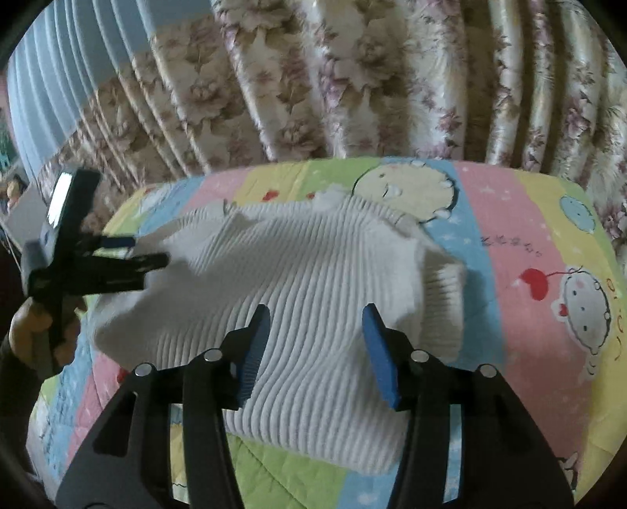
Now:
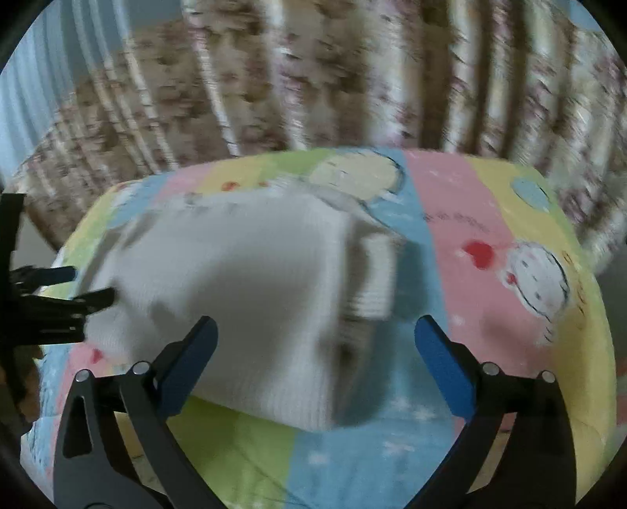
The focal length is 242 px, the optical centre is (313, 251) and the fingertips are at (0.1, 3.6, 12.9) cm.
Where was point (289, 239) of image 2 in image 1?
[345, 264]
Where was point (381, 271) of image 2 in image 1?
[455, 306]
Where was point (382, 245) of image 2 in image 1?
[453, 277]
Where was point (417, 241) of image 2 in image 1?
[477, 268]
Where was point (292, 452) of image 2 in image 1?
[341, 492]
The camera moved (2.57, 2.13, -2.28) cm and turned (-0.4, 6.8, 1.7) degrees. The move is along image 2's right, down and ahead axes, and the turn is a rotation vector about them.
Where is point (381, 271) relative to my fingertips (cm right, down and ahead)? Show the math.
In image 1: (455, 306)
Lens distortion: too large to triangulate
Depth ≈ 17.2 cm
Right of the camera ≈ 5.0 cm
Down from the camera ≈ 1.5 cm
Offset = (right, down, depth) - fingertips = (5.0, 1.5, 17.2) - (0.1, 3.6, 12.9) = (4.9, -2.1, 4.3) cm
Would the fingertips close on that exact spot? no
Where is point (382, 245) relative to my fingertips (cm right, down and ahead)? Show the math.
In image 1: (453, 277)
Lens distortion: too large to triangulate
Depth ≈ 19.4 cm
Right of the camera ≈ 5.7 cm
Down from the camera ≈ -0.4 cm
Offset = (right, down, depth) - fingertips = (5.7, -0.4, 19.4) - (0.1, 3.6, 12.9) = (5.6, -4.0, 6.5) cm
Would the fingertips close on that exact spot? no
